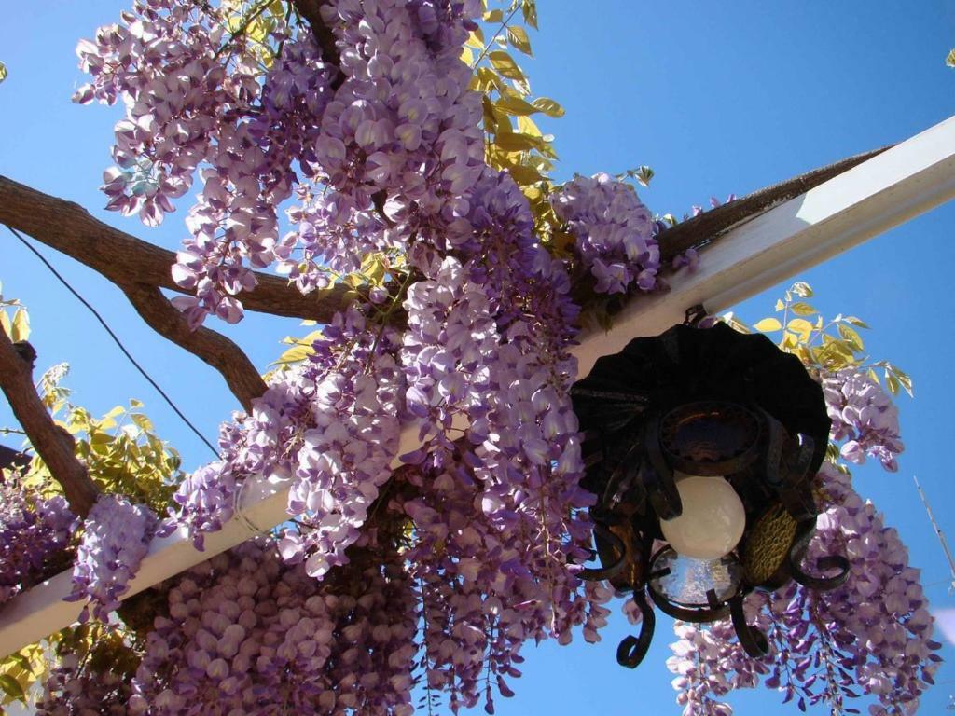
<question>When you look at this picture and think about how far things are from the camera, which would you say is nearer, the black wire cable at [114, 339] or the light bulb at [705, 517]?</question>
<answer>light bulb</answer>
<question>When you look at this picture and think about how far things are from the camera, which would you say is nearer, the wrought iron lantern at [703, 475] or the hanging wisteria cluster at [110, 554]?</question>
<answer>wrought iron lantern</answer>
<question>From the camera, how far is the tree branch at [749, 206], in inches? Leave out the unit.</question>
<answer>64.4</answer>
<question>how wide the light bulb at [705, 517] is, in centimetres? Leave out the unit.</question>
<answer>8.0</answer>
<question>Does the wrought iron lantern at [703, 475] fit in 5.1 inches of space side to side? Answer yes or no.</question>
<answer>No.</answer>
